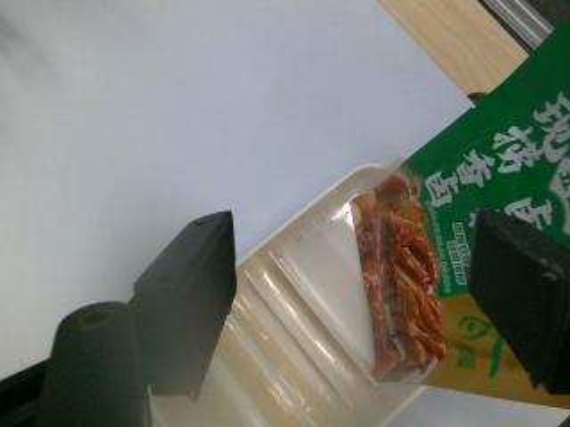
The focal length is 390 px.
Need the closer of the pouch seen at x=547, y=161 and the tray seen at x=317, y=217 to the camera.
the pouch
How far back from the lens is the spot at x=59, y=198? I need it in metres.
0.375 metres
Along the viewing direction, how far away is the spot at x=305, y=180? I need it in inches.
14.1 inches
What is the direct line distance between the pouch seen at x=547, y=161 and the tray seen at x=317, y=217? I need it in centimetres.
19.6 centimetres
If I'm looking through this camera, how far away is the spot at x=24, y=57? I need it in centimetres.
40.0 centimetres
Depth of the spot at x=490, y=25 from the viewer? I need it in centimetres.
38.7 centimetres
